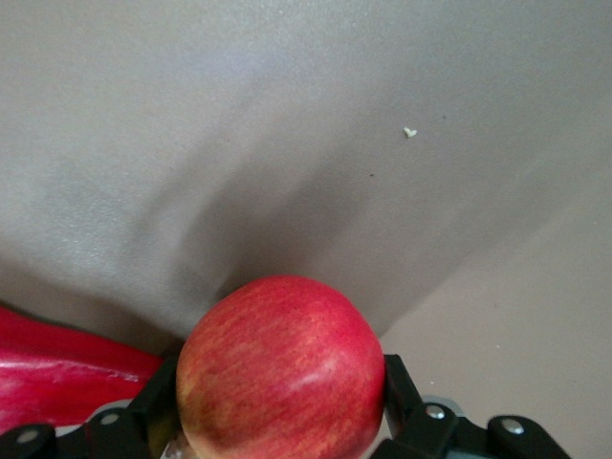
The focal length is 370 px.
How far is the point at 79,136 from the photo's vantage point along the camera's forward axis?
138mm

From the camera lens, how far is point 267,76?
0.460ft

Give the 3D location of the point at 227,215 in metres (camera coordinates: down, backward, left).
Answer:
(-0.006, -0.155, 0.034)

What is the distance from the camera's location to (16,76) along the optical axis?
0.129 metres

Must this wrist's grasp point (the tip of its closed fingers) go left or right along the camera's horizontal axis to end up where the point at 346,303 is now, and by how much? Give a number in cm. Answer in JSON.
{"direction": "right", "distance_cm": 2.5}

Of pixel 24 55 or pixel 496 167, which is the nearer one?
pixel 24 55

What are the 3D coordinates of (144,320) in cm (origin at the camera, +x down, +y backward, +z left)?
(4.0, -16.5, 7.3)

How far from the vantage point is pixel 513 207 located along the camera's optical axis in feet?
0.567

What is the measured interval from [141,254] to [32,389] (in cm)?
6.6

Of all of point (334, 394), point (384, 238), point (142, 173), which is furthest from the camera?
point (384, 238)

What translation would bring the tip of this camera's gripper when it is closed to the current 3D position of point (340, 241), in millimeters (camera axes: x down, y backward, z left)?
(-55, -2, -25)

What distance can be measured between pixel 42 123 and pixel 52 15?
0.037 meters

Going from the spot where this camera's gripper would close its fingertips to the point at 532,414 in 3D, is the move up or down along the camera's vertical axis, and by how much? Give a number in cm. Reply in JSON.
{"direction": "down", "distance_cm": 5.0}

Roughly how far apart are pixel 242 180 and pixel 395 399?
3.91 inches

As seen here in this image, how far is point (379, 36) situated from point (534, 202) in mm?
105

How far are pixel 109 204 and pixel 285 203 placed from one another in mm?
71

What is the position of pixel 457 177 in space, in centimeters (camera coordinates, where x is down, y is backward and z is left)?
(-2.4, -16.4, -6.6)

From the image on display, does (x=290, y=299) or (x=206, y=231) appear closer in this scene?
(x=290, y=299)

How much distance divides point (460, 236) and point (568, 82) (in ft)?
0.260

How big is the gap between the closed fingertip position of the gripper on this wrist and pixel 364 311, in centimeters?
4.6

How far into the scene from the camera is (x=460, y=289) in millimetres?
183

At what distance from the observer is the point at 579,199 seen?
0.177 meters

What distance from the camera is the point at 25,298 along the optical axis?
6.07 inches

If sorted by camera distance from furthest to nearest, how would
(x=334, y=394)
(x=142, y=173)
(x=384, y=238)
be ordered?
(x=384, y=238) → (x=142, y=173) → (x=334, y=394)

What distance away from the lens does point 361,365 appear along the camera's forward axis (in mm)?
125

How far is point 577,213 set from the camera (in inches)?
7.04

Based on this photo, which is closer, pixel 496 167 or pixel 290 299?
pixel 290 299
